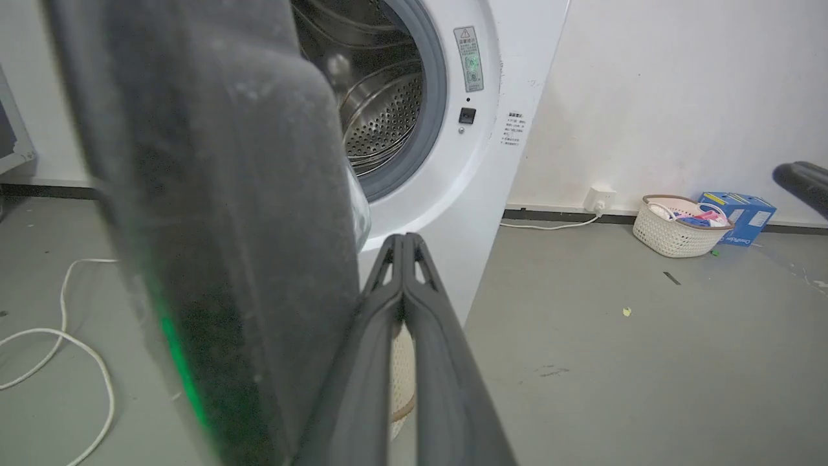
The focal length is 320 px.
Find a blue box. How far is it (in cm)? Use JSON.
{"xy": [738, 206], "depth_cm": 117.4}
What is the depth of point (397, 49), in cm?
72.0
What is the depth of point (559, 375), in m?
0.67
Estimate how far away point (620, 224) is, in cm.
128.9
